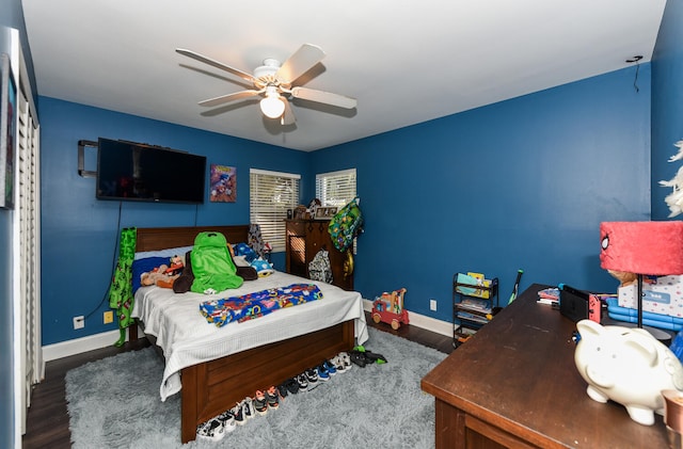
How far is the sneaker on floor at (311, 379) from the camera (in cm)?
237.3
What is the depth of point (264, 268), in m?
3.385
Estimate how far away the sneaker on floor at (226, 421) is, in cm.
189.3
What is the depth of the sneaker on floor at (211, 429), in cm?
181.7
